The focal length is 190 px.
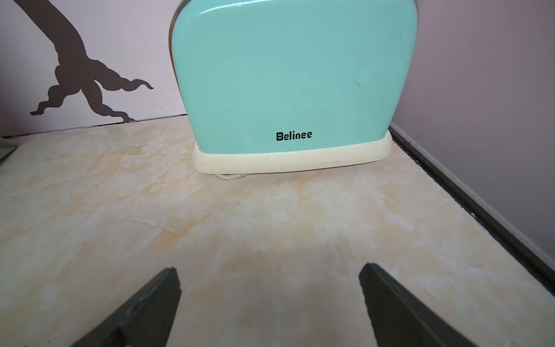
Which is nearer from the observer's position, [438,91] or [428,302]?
[428,302]

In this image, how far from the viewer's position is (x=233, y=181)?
10.85 inches

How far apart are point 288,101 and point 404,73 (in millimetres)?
126

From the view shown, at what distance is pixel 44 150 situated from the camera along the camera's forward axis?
0.36 m

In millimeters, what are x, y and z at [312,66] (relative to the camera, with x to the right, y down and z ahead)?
(42, -94, 194)

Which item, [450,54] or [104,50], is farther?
[104,50]

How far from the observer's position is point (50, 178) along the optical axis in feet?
1.00

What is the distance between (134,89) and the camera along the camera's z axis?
430mm

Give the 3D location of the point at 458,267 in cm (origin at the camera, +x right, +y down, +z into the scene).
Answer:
(17.8, 8.9, 18.3)

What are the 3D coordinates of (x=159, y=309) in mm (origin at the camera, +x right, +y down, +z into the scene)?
(-43, 51, 75)

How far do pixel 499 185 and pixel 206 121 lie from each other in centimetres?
38.5

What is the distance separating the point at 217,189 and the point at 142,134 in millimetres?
236

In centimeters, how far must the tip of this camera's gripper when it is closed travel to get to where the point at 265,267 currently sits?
10.6

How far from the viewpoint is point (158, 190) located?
273 mm

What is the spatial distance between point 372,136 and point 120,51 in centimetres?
48.8

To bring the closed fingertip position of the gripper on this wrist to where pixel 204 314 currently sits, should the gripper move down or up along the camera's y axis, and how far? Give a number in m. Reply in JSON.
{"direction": "down", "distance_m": 0.069}

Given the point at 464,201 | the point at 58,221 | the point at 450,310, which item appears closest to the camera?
the point at 450,310

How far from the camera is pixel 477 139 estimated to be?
275 mm

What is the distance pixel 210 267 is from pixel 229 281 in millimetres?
25

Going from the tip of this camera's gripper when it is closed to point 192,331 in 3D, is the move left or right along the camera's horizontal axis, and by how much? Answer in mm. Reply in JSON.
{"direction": "left", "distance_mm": 65}

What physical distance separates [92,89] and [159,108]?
0.13 metres

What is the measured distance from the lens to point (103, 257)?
0.683 ft

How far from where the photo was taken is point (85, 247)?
8.56 inches

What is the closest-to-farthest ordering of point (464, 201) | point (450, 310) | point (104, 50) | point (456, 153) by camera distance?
point (450, 310)
point (464, 201)
point (456, 153)
point (104, 50)

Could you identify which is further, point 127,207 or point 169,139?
point 169,139

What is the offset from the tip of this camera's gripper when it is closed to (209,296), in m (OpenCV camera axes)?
(-0.057, 0.060, 0.083)

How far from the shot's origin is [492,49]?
0.25m
